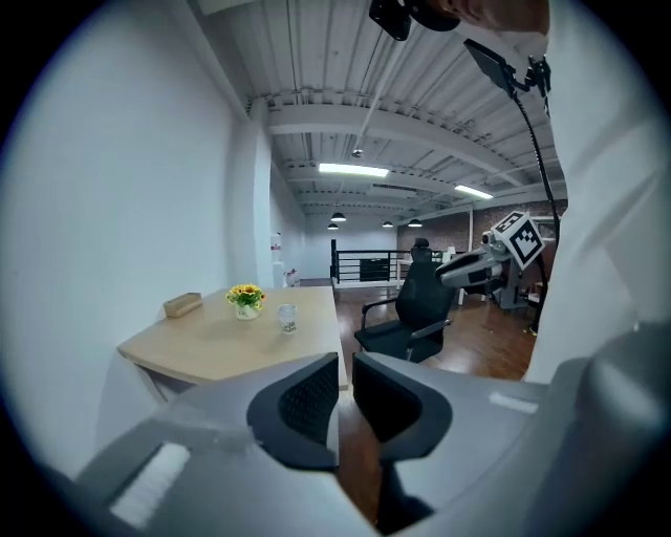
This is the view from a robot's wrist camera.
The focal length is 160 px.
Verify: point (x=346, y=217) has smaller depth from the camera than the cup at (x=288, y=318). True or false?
False.
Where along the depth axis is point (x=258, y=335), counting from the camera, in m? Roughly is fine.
~0.58 metres.
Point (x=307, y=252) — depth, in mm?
~5511 millimetres.
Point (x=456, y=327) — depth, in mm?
~1860 millimetres.
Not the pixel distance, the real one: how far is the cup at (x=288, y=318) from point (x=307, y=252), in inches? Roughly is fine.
~200 inches.
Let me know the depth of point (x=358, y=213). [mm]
~5420 millimetres.
